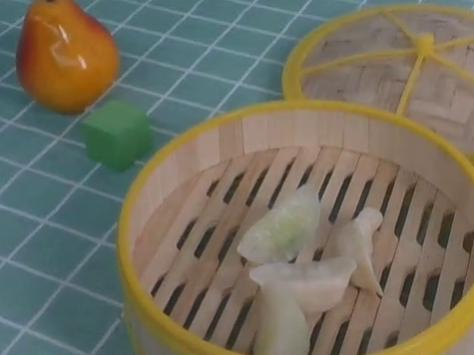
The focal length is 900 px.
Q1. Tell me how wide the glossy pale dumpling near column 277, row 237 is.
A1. 30 millimeters.

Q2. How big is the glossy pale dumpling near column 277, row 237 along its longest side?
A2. 56 millimeters.

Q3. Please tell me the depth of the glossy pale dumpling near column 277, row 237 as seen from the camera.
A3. 543 millimeters.

